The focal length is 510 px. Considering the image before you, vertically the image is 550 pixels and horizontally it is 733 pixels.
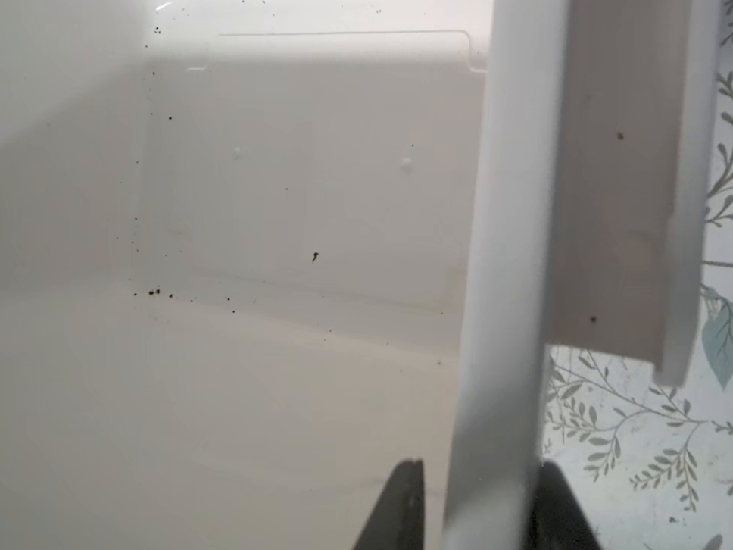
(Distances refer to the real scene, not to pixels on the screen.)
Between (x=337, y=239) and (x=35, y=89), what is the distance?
17.8 centimetres

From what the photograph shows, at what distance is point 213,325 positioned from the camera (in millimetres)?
315

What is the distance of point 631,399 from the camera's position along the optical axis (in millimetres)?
225

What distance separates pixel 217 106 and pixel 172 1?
0.07 m

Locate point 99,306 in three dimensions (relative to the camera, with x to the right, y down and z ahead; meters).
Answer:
(-0.143, 0.013, 0.331)

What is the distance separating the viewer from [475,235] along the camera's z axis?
0.08m

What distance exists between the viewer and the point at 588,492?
0.24m

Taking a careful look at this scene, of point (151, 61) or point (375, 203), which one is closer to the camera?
point (375, 203)

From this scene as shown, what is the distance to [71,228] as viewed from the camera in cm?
32.7

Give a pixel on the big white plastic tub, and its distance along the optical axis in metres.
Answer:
(503, 231), 0.080 metres

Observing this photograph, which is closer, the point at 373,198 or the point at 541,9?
the point at 541,9

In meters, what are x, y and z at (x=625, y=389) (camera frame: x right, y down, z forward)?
(0.121, 0.050, 0.226)

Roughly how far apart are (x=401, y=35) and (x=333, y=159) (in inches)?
2.81

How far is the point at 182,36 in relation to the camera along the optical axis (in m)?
0.33

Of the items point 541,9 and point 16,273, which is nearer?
point 541,9

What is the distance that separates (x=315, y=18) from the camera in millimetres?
280

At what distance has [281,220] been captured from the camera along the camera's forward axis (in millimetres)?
296

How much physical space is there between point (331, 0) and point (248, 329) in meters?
0.17
